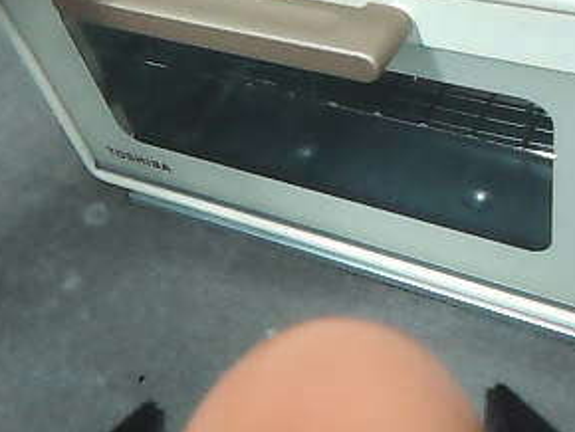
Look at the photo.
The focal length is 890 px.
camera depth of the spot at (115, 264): 19.3 inches
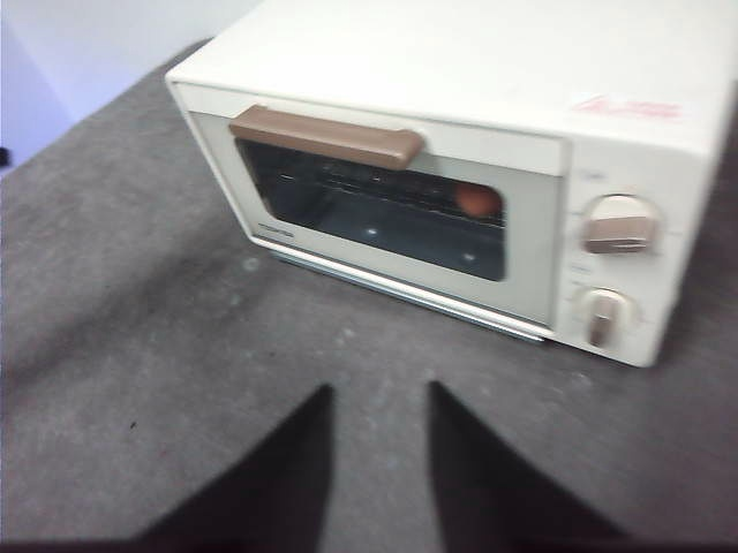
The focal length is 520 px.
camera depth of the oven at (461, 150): 11.6 inches
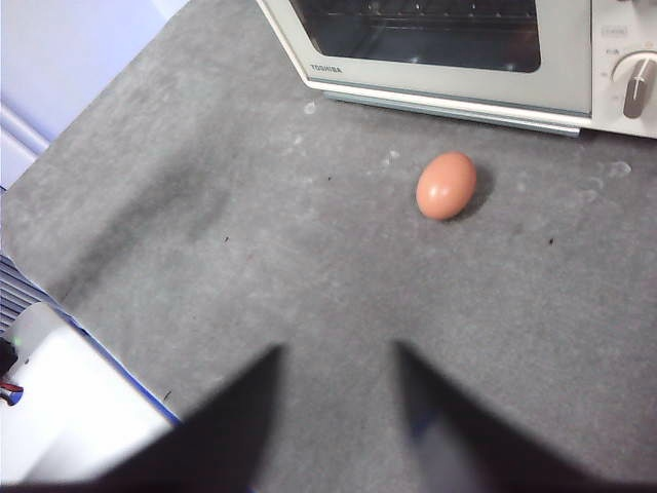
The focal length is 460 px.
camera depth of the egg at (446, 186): 13.8 inches
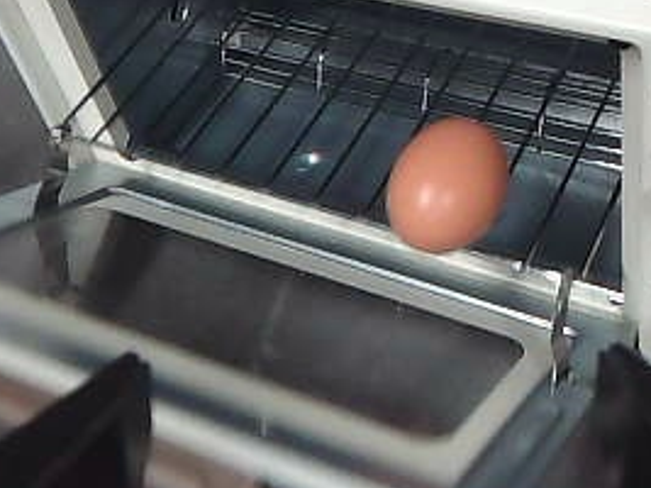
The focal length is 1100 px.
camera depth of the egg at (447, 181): 16.7 inches
